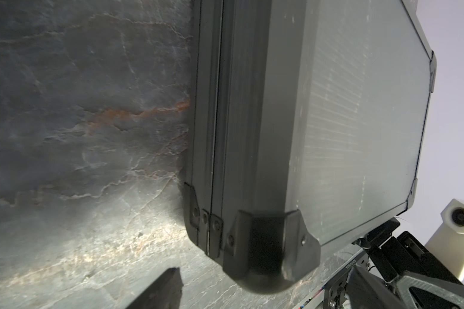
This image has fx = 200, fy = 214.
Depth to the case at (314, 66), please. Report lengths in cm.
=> about 10.1 cm
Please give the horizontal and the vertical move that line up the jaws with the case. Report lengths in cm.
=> right by 2.7 cm, then up by 8.4 cm
